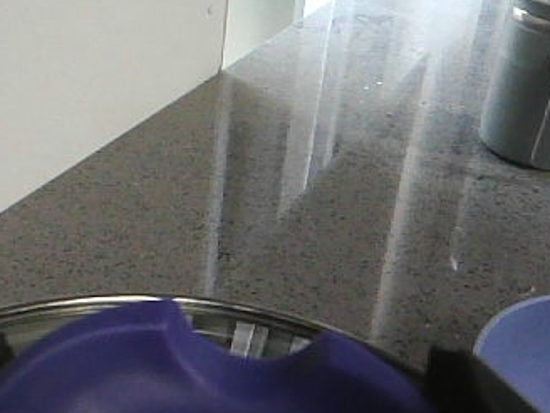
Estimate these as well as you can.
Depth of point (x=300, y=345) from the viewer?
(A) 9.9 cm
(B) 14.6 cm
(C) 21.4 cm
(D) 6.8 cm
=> (C) 21.4 cm
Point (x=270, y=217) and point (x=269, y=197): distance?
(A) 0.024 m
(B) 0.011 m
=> (A) 0.024 m
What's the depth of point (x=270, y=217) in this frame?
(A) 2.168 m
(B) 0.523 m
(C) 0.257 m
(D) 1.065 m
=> (B) 0.523 m
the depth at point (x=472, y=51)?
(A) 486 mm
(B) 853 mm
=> (B) 853 mm
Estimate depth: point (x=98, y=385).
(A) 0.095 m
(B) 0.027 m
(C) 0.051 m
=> (A) 0.095 m
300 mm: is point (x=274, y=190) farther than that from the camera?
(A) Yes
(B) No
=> (A) Yes
